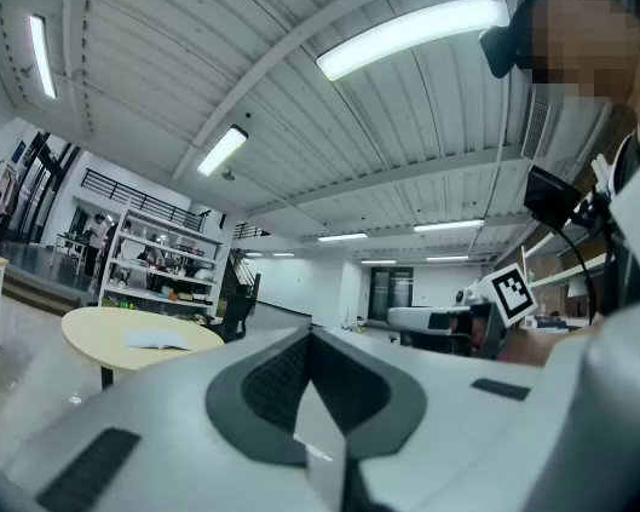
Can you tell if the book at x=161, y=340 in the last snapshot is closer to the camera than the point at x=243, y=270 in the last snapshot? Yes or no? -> Yes.
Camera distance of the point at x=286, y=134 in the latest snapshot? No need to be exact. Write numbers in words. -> Six feet.
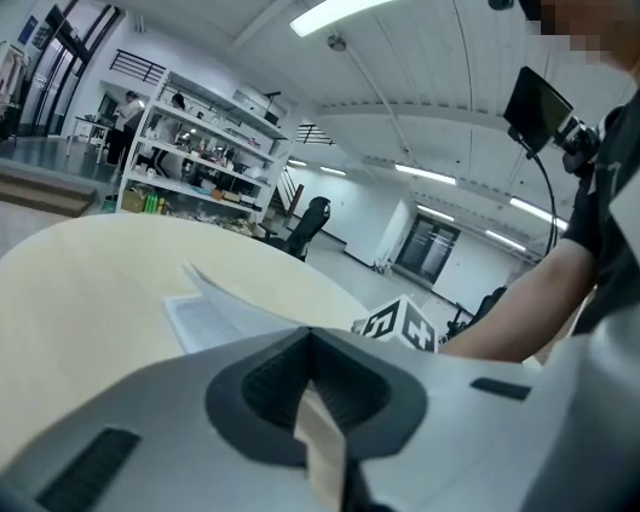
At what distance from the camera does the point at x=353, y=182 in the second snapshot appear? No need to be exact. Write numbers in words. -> Seventeen feet.
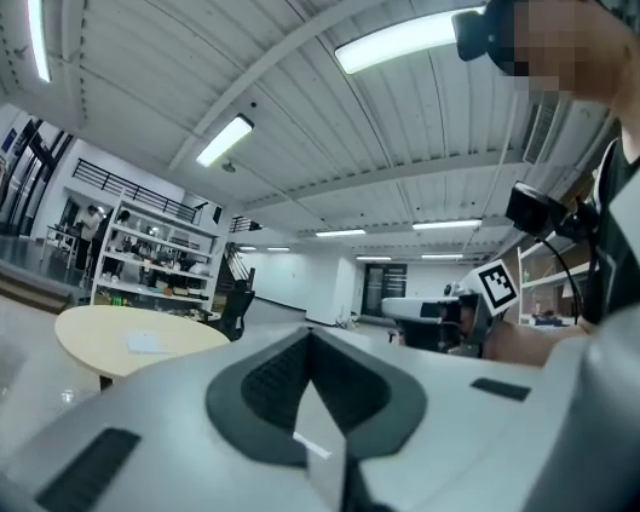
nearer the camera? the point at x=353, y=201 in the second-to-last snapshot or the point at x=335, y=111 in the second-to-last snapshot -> The point at x=335, y=111 in the second-to-last snapshot.
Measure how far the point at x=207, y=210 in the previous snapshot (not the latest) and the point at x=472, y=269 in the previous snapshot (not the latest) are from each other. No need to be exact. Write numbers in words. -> Twenty-two feet.
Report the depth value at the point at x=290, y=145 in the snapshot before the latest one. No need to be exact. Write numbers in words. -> Nine feet.
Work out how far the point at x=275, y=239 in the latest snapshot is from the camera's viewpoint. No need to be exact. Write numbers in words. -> Twenty feet.
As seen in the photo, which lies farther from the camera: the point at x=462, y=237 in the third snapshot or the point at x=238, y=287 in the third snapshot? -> The point at x=462, y=237 in the third snapshot.
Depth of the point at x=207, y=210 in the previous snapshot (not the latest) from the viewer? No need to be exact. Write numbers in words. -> Eight feet.
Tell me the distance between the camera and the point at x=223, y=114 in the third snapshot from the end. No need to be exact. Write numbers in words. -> Five feet.
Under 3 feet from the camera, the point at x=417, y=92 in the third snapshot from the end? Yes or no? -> No.
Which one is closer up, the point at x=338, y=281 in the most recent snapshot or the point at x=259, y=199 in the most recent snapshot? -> The point at x=259, y=199 in the most recent snapshot.
